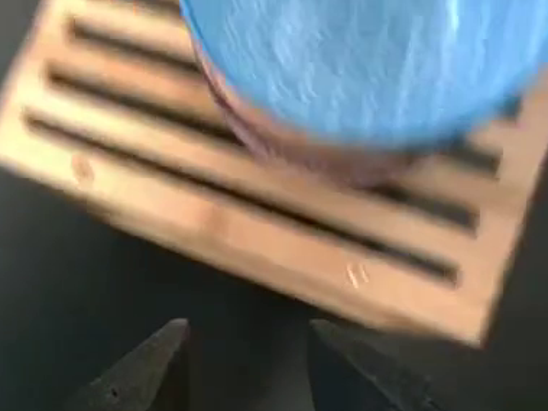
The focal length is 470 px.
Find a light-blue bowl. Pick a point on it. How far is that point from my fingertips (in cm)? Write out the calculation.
Where the fingertips would meet: pixel (249, 339), depth ≈ 11.0 cm
Light-blue bowl: pixel (380, 71), depth ≈ 14.1 cm
Forward = object depth - fingertip depth = 14.1 - 11.0 = 3.1 cm
Right of the fingertips ≈ 4.3 cm
Down from the fingertips ≈ -7.5 cm
Total distance = √(forward² + right² + down²) = √(3.1² + 4.3² + (-7.5)²) = 9.2 cm
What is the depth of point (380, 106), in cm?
13.8
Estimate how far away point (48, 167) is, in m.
0.237
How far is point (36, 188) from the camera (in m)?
0.418
